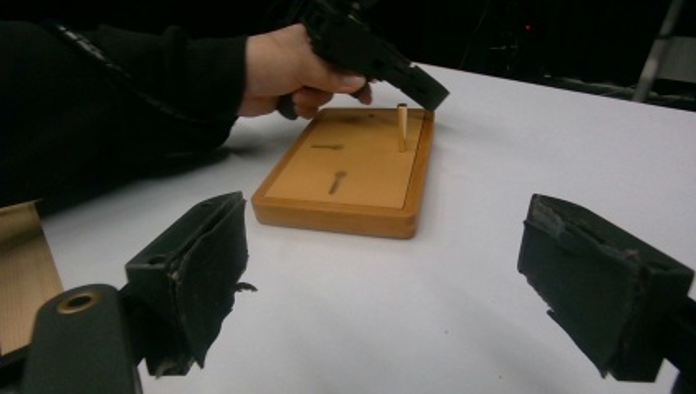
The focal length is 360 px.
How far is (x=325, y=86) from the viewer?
30.1cm

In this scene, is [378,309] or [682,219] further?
[682,219]

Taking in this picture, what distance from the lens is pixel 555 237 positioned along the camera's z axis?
82 mm

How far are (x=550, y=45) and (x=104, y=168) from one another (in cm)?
169.4

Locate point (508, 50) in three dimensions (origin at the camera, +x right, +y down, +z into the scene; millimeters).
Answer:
(823, -751, 1818)

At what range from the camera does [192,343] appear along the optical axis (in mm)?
68

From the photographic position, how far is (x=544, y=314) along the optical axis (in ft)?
0.616

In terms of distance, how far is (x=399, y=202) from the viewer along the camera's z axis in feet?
0.804

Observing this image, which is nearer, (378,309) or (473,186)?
(378,309)

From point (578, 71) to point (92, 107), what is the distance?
2117mm

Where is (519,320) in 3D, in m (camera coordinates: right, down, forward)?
(0.090, 0.065, 0.186)

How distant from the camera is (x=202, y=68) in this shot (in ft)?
0.933

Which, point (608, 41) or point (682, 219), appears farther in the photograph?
point (608, 41)

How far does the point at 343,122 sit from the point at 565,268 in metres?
0.298

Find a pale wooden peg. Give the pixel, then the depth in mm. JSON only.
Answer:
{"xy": [401, 127], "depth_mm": 304}

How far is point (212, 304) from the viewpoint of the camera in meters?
0.076

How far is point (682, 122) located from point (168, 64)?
455 mm

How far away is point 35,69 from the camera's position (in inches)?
9.21
